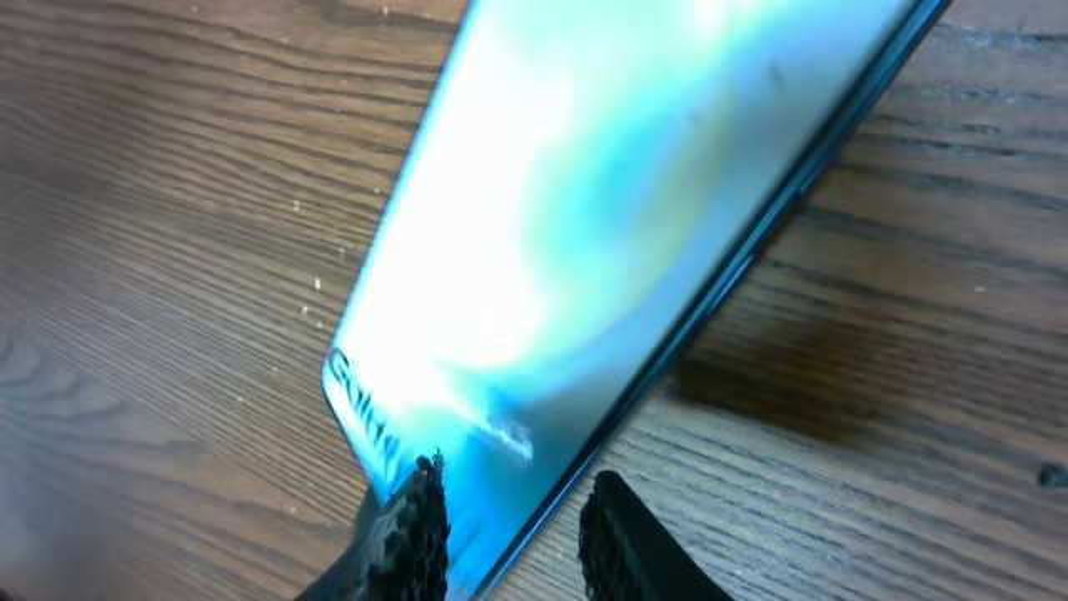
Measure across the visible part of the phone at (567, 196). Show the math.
Actual size ≈ 7.6 cm
Endpoints: (434, 94), (713, 309)
Size in pixels = √((713 - 434)² + (309 - 94)²) = 352 px
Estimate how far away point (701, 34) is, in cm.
8.9
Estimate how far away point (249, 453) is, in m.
0.188
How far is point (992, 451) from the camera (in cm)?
9.1
